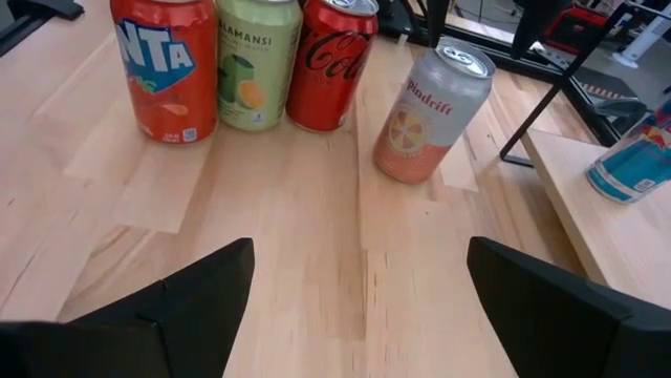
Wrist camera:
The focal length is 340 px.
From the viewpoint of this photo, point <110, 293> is 8 inches away.
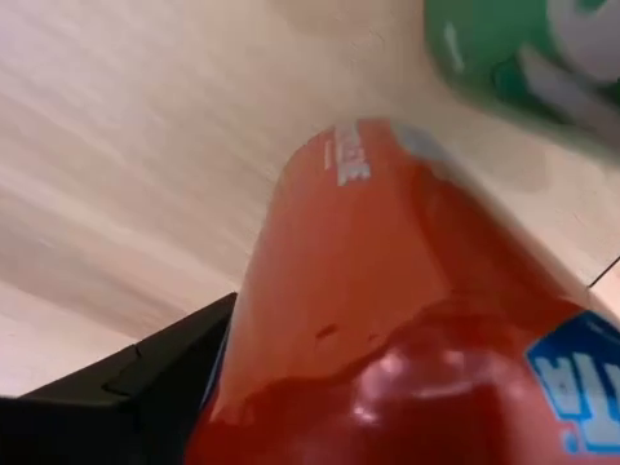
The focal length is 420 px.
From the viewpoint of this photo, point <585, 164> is 6 inches away.
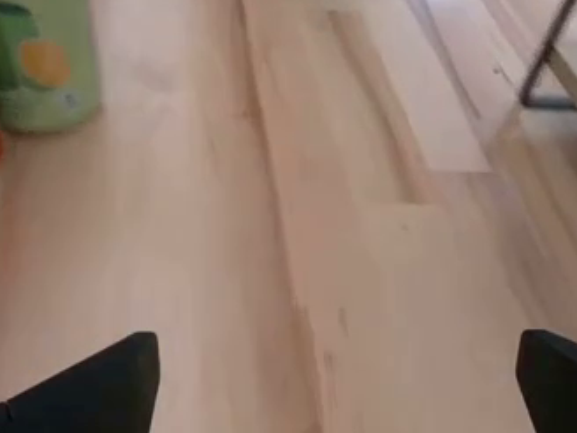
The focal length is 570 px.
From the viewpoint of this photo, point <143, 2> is 16 inches away.
